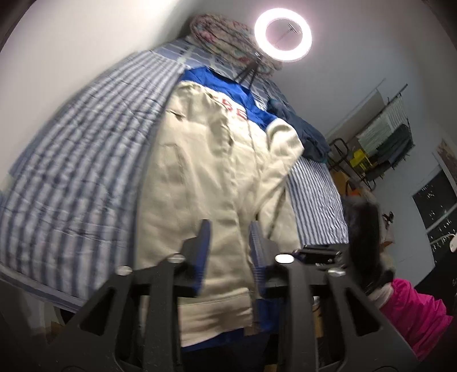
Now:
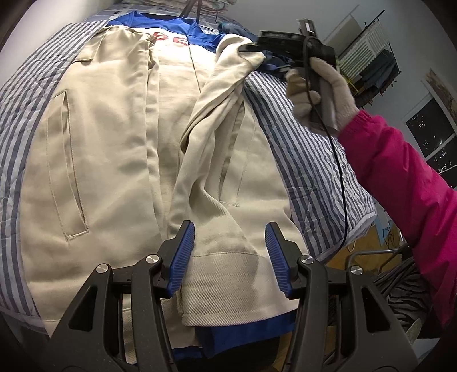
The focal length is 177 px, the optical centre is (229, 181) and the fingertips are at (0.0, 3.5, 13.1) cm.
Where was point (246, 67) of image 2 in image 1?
[292, 160]
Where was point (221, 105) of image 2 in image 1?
[277, 192]
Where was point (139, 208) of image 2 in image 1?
[234, 247]
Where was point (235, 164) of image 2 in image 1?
[276, 230]
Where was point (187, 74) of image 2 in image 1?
[249, 154]
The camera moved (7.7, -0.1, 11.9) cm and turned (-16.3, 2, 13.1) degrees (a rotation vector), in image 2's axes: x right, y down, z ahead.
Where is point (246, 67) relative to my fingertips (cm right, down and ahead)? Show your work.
Match in image 1: (292, 160)
Lens distortion: large, but it has little effect on this depth
Corrected for the turn = (292, 160) rotated by (16.3, -2, -13.1) degrees = (278, 92)
Shift in x = 278 - 246 = 32 px
Pixels from centre = 278 - 229 = 49 px
Depth = (focal length × move right - pixels from centre × move ahead) / shift = (177 × 7.7 - 49 × 11.9) / 32 = (1362.9 - 583.1) / 32 = 779.8 / 32 = 24.4 cm
Right of the camera ≈ 2.8 cm
Down from the camera ≈ -18.6 cm
From the fingertips = (right, down, depth) - fingertips = (2.8, -18.6, 24.4) - (0.0, 3.5, 13.1) = (2.8, -22.1, 11.3) cm
Between the fingers? no
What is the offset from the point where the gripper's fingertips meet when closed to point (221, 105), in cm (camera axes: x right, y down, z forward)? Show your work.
Match in image 1: (277, 192)
Lens distortion: too large to triangulate
Estimated depth ≈ 20.3 cm
Right of the camera ≈ -0.9 cm
Down from the camera ≈ -9.3 cm
From the fingertips = (right, down, depth) - fingertips = (-0.9, -9.3, 20.3) - (0.0, 3.5, 13.1) = (-0.9, -12.8, 7.2) cm
Between the fingers? no
